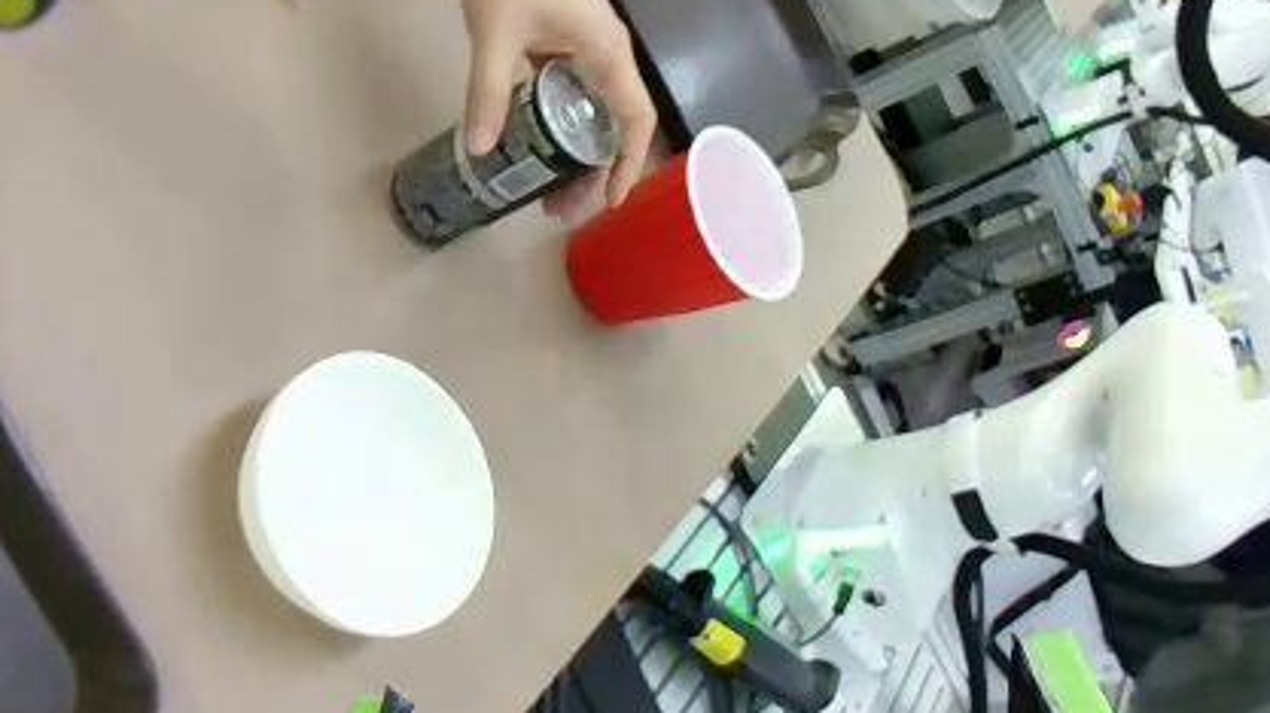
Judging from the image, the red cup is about 12.6 centimeters long.
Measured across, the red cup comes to 7.9 centimeters.
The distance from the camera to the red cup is 54.1 centimeters.
